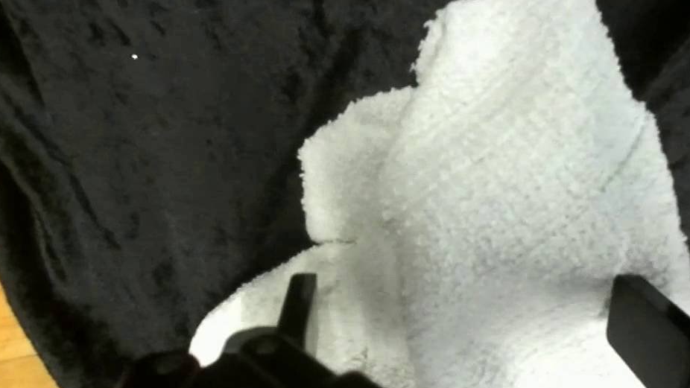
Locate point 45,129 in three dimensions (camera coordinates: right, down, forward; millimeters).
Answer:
(-106, -23, 198)

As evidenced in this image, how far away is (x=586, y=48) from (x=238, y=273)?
5.83 inches

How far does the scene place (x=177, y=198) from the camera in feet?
0.685

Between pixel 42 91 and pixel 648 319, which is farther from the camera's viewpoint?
pixel 42 91

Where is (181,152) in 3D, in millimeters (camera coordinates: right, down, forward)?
(-60, -15, 202)

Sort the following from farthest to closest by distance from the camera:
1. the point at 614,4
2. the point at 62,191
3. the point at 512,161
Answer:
1. the point at 62,191
2. the point at 614,4
3. the point at 512,161

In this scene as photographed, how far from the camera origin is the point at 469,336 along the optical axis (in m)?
0.165

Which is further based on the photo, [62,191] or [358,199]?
[62,191]

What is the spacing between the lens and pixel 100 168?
20.5 centimetres

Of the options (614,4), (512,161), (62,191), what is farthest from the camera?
(62,191)

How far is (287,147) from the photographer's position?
0.199 metres

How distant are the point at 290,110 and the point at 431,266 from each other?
0.246ft

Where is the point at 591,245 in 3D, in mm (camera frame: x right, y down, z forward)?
(71, 15, 154)

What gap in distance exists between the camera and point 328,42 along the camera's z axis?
0.605 ft

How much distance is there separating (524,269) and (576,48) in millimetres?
64

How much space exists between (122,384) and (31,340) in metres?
0.142

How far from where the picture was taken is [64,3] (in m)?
0.184

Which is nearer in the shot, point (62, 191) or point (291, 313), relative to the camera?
point (291, 313)

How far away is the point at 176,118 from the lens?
198 millimetres

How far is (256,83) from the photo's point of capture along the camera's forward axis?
19.1 centimetres

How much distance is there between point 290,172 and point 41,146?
8.9 centimetres

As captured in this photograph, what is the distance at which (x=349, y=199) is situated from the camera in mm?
189

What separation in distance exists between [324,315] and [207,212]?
63 mm
